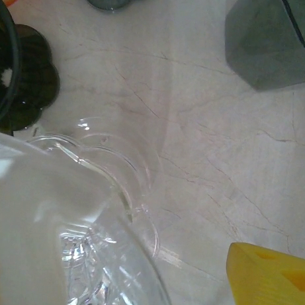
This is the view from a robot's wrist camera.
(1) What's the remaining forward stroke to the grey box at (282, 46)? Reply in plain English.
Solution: The remaining forward travel before the fingers are even with the grey box at (282, 46) is 3.5 in.
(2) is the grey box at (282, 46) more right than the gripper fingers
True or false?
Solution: true
